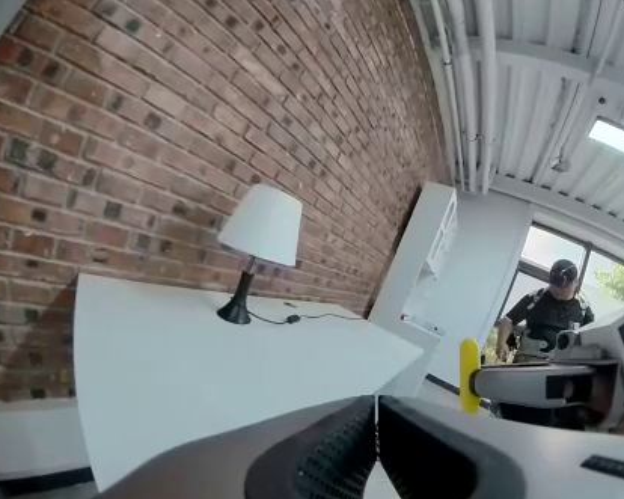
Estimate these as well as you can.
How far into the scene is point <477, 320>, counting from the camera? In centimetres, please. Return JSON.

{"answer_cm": 217.4}

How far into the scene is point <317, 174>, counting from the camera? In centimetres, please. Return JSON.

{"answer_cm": 100.9}

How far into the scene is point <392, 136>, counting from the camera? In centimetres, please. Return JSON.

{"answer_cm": 131.8}

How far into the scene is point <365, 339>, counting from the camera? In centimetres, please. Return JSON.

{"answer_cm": 87.9}

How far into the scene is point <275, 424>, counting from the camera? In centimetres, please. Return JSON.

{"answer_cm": 7.0}

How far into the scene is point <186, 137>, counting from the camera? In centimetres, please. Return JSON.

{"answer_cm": 61.2}

